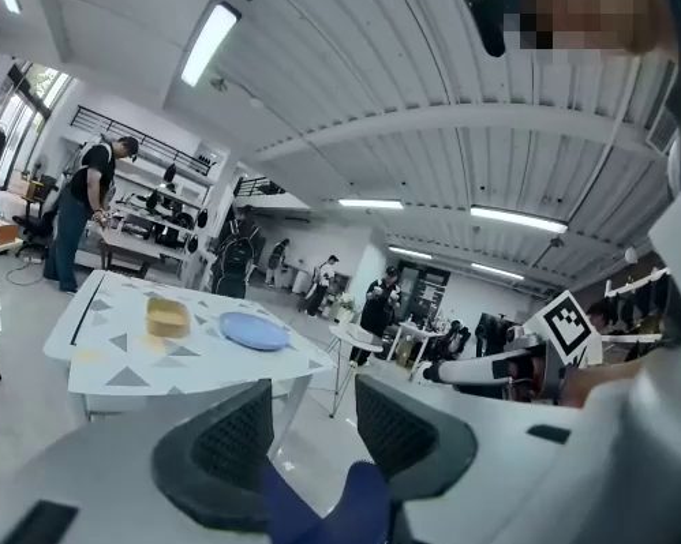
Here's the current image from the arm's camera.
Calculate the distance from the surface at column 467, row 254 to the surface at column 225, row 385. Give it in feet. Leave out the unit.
17.3
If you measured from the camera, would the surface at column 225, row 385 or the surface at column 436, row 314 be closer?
surface at column 225, row 385
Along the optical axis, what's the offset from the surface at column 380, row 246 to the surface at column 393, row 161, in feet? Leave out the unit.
-7.8
